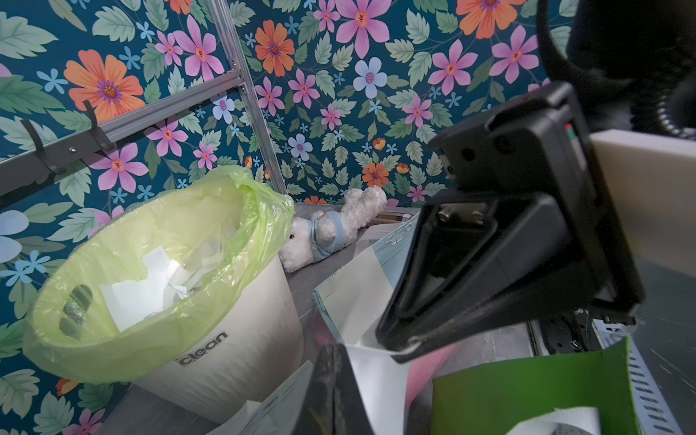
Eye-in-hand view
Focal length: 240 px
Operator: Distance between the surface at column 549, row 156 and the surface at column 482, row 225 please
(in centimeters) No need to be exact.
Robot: 3 centimeters
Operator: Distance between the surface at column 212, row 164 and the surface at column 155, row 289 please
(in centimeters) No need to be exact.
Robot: 37 centimeters
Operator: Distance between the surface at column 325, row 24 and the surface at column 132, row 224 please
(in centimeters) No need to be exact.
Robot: 58 centimeters
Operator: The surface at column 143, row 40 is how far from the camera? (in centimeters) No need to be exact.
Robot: 49 centimeters
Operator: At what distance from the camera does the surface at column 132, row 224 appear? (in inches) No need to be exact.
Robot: 15 inches
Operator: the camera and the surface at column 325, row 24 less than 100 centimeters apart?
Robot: yes
